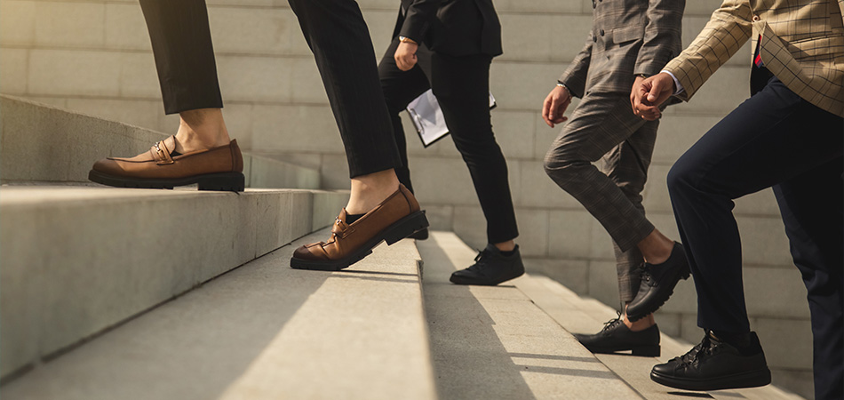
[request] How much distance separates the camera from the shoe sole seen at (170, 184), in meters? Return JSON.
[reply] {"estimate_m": 1.449}
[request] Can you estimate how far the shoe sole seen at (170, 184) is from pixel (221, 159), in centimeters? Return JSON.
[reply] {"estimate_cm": 11.5}
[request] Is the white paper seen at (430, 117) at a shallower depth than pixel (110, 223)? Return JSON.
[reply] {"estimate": false}
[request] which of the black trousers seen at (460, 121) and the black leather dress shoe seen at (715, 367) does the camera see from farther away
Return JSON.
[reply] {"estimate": "black trousers"}
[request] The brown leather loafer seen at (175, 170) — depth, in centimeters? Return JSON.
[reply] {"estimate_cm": 144.7}
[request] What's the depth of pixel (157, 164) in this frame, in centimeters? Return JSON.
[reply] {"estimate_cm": 143.8}
